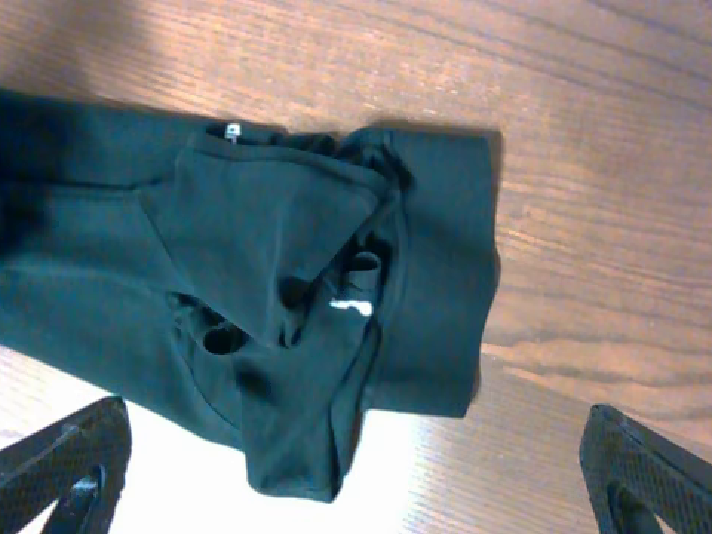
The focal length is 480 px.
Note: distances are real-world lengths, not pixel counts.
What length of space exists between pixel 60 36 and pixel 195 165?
0.568 ft

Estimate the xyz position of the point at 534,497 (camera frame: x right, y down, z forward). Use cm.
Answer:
(11.9, 15.4, 32.0)

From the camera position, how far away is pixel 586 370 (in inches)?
12.24

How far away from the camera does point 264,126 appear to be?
34.4 cm

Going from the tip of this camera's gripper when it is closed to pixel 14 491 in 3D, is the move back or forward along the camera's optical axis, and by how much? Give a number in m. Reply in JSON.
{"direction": "back", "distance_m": 0.028}

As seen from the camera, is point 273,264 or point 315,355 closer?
point 273,264

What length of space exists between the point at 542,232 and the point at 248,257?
0.189 metres

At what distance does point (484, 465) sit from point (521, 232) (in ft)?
0.520

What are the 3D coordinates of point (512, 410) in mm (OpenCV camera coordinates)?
(104, 95, 320)

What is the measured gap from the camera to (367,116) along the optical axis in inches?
12.99

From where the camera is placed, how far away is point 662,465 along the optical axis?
70 millimetres

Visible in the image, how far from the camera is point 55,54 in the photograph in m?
0.371

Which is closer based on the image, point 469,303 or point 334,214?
point 334,214

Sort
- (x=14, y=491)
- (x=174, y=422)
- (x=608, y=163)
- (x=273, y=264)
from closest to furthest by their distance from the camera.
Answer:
(x=14, y=491), (x=273, y=264), (x=608, y=163), (x=174, y=422)

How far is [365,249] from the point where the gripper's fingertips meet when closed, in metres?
0.211

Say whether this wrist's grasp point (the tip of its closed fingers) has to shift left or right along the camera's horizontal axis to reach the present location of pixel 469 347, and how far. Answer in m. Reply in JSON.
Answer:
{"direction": "right", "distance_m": 0.075}

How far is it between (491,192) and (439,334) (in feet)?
0.321

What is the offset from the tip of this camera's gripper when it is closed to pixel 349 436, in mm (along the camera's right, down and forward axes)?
(-4, 79, 228)

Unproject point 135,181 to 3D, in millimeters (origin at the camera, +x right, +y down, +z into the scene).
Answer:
(-160, -62, 349)

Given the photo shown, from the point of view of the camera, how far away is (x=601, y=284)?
0.307 meters

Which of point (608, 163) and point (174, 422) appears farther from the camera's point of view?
point (174, 422)

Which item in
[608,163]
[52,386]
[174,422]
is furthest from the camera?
[52,386]

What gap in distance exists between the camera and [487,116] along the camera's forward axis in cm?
31.6

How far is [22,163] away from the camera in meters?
0.363

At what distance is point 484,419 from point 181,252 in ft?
0.757

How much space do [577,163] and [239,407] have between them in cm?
27.5

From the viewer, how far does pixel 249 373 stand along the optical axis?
0.327 m
